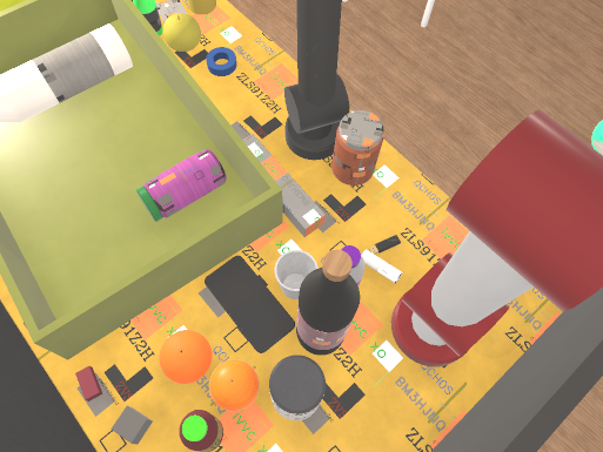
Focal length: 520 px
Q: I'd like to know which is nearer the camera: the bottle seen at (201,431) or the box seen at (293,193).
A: bottle
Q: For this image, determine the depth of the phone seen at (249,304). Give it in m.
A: 0.83
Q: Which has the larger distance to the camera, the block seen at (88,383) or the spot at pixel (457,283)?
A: block seen at (88,383)
